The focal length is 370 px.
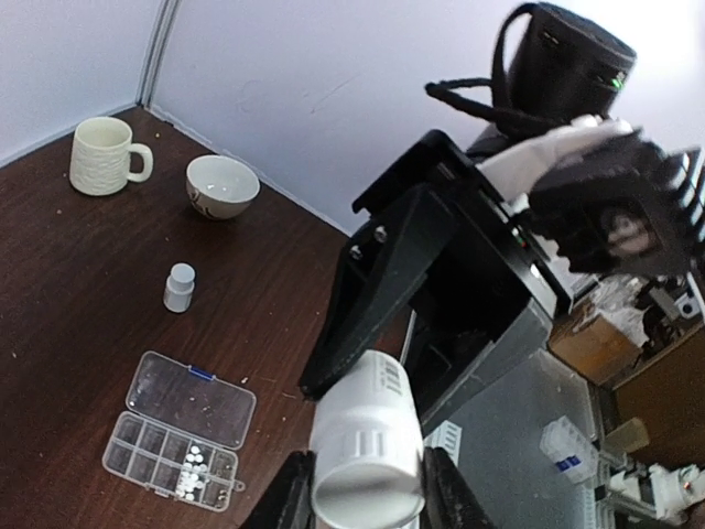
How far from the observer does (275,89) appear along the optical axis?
0.633 meters

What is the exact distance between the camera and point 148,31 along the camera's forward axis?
555mm

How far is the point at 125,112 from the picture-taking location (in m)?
0.606

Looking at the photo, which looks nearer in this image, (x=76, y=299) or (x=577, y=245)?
(x=577, y=245)

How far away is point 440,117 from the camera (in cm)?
59.2

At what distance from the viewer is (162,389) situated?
34.7 cm

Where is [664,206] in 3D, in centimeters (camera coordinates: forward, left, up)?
(6.4, -6.8, 1.6)

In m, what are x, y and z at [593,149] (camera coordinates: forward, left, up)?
(0.091, -0.068, 0.037)

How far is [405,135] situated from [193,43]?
0.481 meters

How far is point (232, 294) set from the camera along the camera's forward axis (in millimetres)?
480

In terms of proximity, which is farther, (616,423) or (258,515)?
(616,423)

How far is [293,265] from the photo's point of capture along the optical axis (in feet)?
1.883

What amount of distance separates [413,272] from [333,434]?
0.058 metres

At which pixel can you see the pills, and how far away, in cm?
[193,468], 30.5 cm

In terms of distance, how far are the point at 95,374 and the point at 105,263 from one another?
154mm

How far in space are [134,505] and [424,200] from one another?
361mm

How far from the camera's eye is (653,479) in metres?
0.630

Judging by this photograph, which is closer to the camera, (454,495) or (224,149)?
(454,495)
